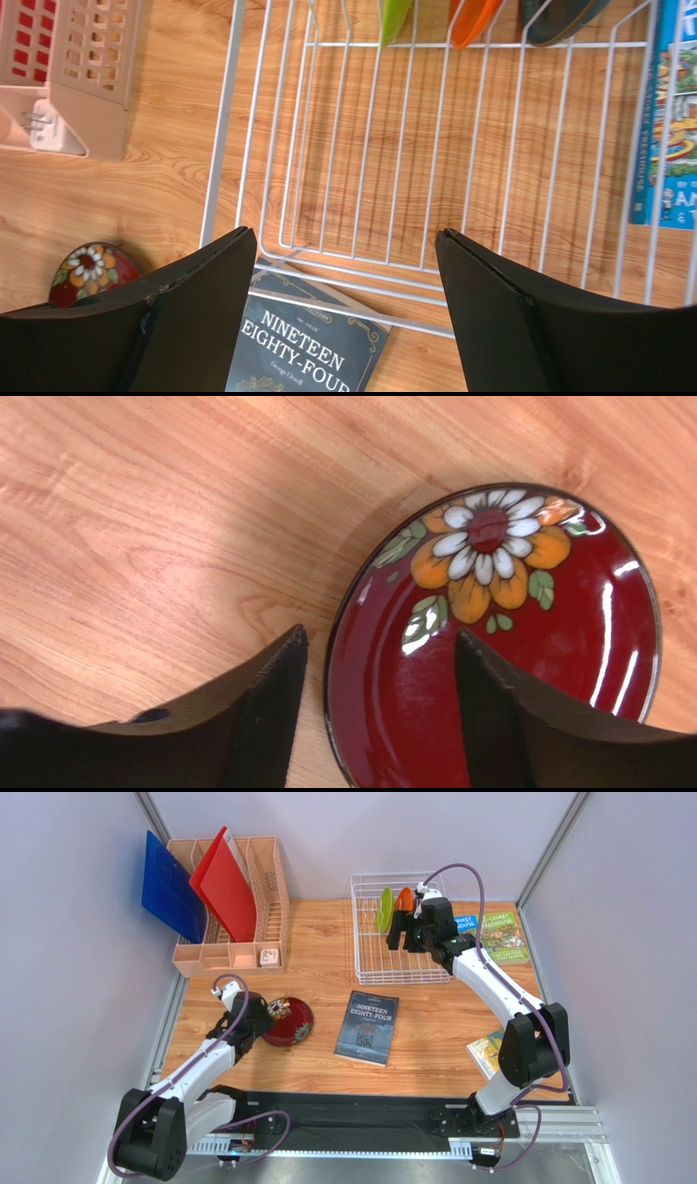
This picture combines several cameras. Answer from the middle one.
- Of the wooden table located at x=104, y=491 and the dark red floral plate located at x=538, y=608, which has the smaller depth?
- The wooden table
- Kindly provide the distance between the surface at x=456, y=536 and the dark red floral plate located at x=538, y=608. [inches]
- 2.1 inches
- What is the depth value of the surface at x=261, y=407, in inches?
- 6.4 inches
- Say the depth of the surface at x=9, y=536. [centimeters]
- 15.3 centimeters
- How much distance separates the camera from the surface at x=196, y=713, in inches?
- 3.1 inches
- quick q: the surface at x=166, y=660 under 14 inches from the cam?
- Yep
